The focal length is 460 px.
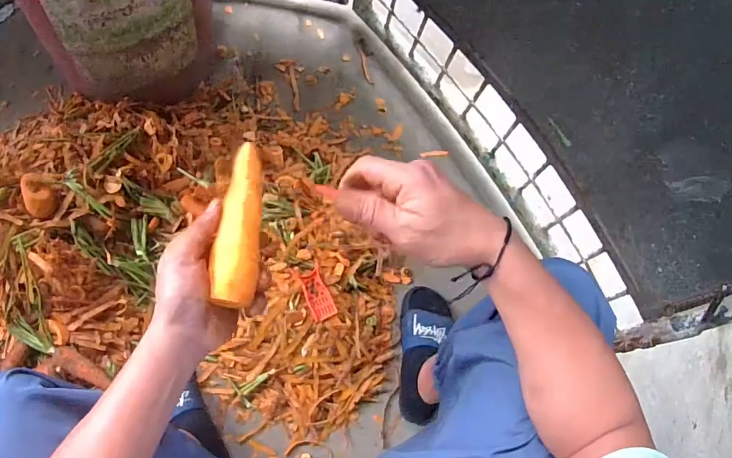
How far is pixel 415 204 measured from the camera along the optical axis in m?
0.336

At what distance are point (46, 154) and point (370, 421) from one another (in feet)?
2.657

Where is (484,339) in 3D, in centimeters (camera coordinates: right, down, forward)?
(12.4, 11.1, 45.0)

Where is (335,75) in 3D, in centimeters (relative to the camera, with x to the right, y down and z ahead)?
(-6.5, -36.6, 106.0)

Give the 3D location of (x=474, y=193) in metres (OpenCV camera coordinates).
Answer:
(0.245, -0.076, 1.006)

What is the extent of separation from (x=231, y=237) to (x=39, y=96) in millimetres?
935

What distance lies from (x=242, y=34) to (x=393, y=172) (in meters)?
0.898

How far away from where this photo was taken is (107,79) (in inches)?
30.21

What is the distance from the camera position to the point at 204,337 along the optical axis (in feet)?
1.179

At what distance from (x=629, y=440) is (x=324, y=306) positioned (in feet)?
1.950

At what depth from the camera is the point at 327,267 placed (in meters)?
0.850

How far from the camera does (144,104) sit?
33.57 inches

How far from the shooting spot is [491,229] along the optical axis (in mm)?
348

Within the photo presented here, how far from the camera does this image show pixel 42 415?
32.6cm

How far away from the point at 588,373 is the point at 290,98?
871mm

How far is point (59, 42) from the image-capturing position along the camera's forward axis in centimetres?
63.9

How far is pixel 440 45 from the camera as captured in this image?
1.194 meters
